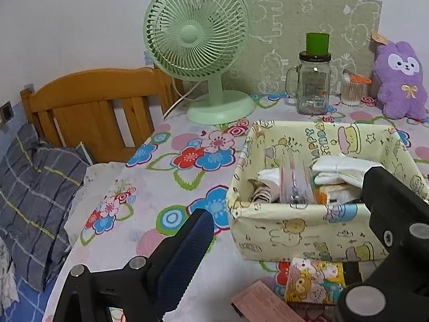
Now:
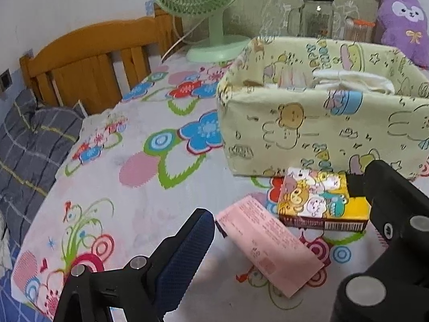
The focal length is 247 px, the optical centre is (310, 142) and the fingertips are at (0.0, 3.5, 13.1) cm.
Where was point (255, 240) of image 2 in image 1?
[268, 321]
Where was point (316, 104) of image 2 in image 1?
[316, 218]
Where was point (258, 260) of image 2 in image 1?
out of view
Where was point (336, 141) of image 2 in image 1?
[334, 239]
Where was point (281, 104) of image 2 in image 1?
[285, 219]
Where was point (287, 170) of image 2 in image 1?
[292, 260]
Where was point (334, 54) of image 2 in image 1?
[331, 136]
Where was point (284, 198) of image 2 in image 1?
[290, 287]
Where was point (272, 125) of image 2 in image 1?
[277, 231]
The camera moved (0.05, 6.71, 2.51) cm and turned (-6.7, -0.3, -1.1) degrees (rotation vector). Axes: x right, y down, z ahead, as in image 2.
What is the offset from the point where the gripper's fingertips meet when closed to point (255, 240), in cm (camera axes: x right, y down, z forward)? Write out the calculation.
In image 1: (268, 321)
Lens distortion: too large to triangulate
Depth by eye ≈ 17.3 cm
Right of the camera ≈ -4.1 cm
Down from the camera ≈ 7.4 cm
Offset = (right, down, depth) - fingertips = (-4.1, 7.4, 17.3) - (0.0, 3.5, 13.1) = (-4.1, 3.9, 4.2) cm
Between the fingers? no
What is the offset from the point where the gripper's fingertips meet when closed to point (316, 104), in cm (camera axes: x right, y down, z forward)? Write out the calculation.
In image 1: (316, 218)
Lens distortion: small
Corrected for the turn = (316, 218) rotated by (6.7, 0.3, 1.1) degrees = (316, 187)
Parallax in y = 187 - 104 = 83 px
Pixels from centre = 187 - 142 = 45 px
Depth = (focal length × move down - pixels from centre × move ahead) / parallax = (247 × 6.71 - 45 × 2.51) / 83 = (1657.37 - 112.95) / 83 = 1544.42 / 83 = 18.6 cm
Right of the camera = (x - centre x) × depth / focal length = (316 - 310) × 18.6 / 247 = 0.5 cm
Down from the camera = (y - centre y) × depth / focal length = (104 - 142) × 18.6 / 247 = -2.9 cm
Offset = (right, down, depth) - fingertips = (0.5, -2.9, 18.6) - (0.0, 3.5, 13.1) = (0.5, -6.4, 5.5) cm
Between the fingers? no
